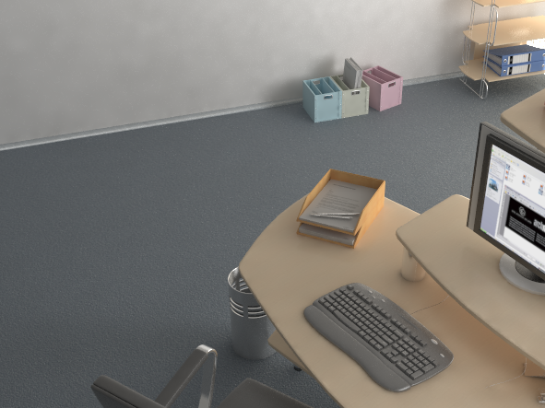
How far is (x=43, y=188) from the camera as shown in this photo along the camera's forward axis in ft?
15.7

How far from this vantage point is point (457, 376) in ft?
7.91

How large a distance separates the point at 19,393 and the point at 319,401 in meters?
1.26

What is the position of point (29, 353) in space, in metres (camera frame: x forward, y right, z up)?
(3.58, -1.09, -0.67)

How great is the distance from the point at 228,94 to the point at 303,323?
309 centimetres

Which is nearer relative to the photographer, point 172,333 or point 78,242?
point 172,333

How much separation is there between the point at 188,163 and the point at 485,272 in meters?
2.72

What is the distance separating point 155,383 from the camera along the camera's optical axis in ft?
11.2

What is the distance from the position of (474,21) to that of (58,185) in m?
3.01

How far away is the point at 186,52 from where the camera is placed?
5238mm

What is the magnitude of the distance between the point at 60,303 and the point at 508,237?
2.23m

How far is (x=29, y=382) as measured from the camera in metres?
3.43

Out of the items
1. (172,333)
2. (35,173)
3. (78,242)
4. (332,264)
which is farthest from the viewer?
(35,173)

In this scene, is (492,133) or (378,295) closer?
(492,133)

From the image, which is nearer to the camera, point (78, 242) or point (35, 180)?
point (78, 242)

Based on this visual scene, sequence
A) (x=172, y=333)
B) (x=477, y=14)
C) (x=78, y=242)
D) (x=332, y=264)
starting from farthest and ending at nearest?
1. (x=477, y=14)
2. (x=78, y=242)
3. (x=172, y=333)
4. (x=332, y=264)

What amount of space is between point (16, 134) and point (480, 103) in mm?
3045

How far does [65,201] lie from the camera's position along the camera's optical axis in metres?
4.65

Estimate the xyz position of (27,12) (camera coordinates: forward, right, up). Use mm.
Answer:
(4821, -1458, 1140)

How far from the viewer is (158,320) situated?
376 cm

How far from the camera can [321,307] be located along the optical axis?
266cm

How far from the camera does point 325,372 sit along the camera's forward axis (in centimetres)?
243

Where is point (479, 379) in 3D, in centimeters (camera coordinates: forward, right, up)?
(240, 60, -51)
